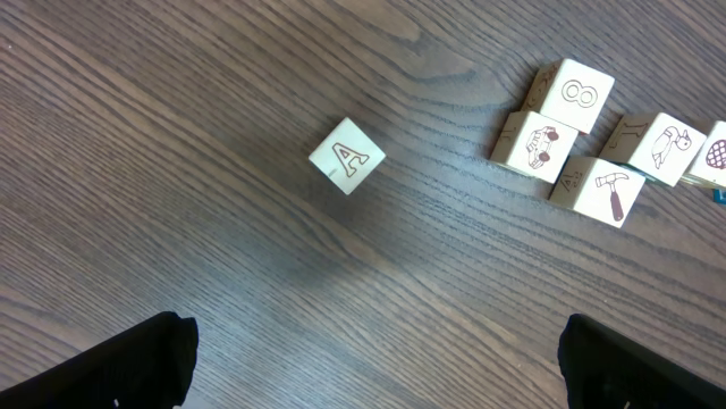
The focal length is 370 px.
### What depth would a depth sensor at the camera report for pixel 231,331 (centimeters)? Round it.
The estimated depth of pixel 231,331 from the camera is 24 centimeters.

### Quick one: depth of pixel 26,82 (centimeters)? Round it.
From where the picture was taken, pixel 26,82 is about 21 centimeters away.

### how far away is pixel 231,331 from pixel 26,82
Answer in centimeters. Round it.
A straight line from pixel 26,82 to pixel 231,331 would be 19 centimeters long.

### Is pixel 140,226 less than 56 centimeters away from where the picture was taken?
Yes

